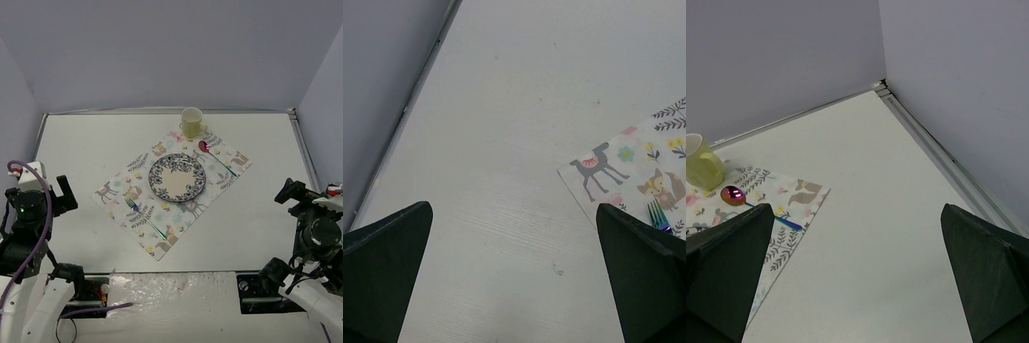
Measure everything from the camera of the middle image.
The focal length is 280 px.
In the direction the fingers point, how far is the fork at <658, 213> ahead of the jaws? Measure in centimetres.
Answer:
about 13.2 centimetres
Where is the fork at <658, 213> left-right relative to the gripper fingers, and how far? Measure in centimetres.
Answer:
right 19.8 centimetres
